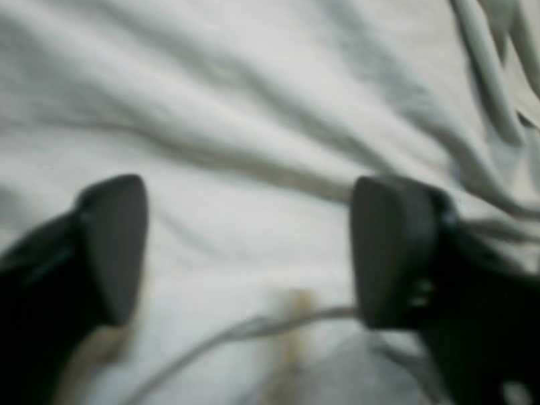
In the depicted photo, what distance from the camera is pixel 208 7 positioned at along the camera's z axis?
7.06 inches

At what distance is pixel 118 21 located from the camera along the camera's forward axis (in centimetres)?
15.5

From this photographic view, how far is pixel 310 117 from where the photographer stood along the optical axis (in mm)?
206

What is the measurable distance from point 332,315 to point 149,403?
0.10 metres

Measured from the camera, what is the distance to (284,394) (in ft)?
0.55

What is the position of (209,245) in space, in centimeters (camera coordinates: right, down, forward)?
(-2.7, 1.9, 15.9)

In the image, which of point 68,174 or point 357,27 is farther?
point 357,27

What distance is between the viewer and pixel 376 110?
0.780 feet

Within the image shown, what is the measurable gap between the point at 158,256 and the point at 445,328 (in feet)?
0.35

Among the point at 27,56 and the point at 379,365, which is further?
the point at 379,365

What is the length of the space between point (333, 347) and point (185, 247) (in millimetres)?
95

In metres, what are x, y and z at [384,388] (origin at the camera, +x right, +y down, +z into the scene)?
(0.064, 0.105, 0.201)

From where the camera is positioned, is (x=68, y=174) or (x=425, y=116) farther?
(x=425, y=116)

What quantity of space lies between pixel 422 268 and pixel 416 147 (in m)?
0.19

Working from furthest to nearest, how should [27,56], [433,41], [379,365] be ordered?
[433,41] → [379,365] → [27,56]

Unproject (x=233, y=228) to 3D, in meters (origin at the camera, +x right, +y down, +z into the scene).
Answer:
(-0.017, 0.012, 0.167)

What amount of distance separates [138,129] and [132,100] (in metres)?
0.01

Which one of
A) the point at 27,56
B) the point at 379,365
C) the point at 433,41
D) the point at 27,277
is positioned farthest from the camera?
the point at 433,41

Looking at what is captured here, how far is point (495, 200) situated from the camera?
0.953 feet

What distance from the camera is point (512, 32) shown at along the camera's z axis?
41.0 centimetres

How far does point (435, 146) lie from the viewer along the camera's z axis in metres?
0.27

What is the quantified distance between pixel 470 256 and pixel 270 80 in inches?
5.80

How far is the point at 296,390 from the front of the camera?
0.562 feet
